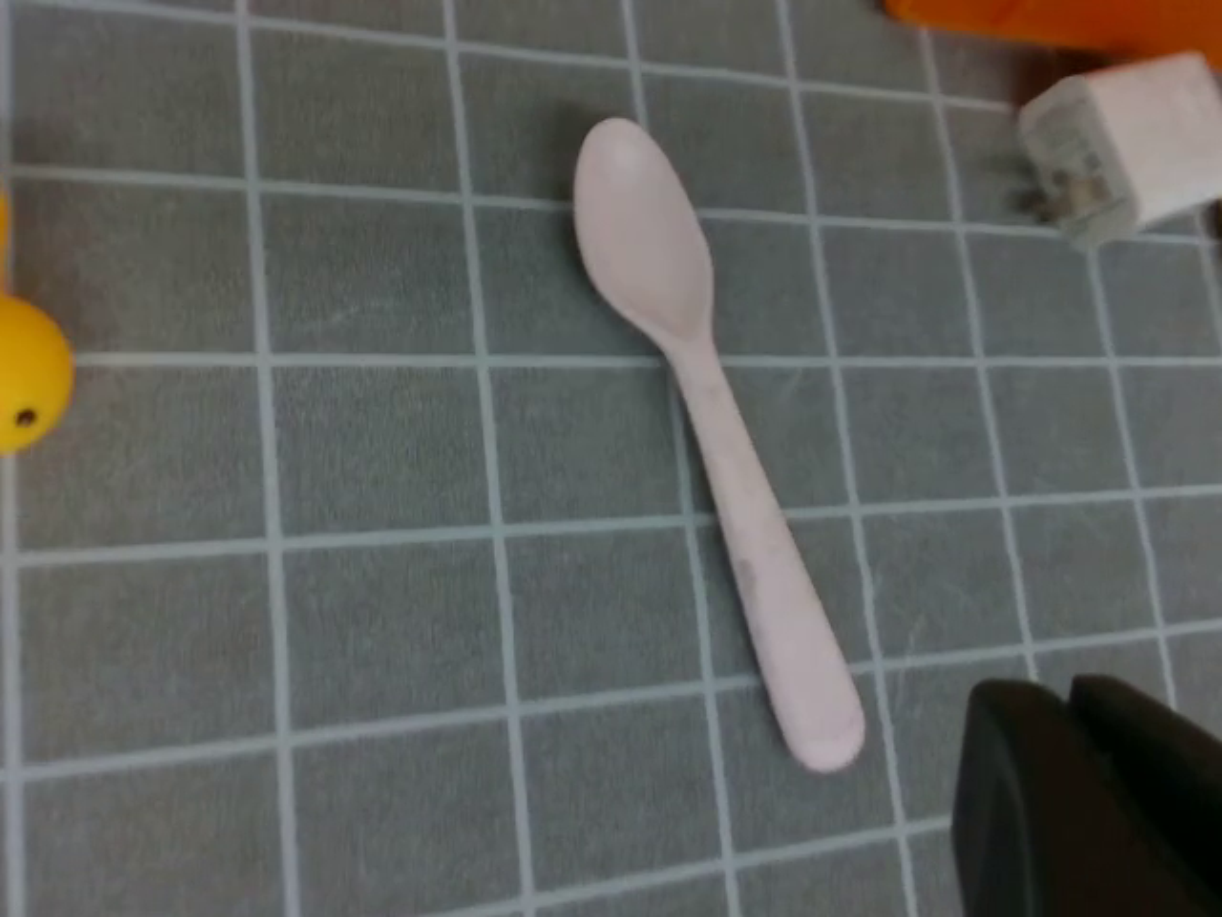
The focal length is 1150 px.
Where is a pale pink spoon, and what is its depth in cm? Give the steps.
Position in the image: (711, 430)
Edges: (594, 126), (849, 763)
Apparent span = sqrt((849 - 594)^2 + (763 - 126)^2) = 686 px
Actual span ≈ 16.9 cm
Distance from the camera = focal length * actual span / apparent span = 1150 * 16.9 / 686 = 28.3 cm
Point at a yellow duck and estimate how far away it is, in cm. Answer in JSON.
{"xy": [29, 373], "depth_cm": 21.1}
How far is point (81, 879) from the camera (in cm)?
21.8
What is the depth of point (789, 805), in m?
0.278
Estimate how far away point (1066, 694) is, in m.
0.316
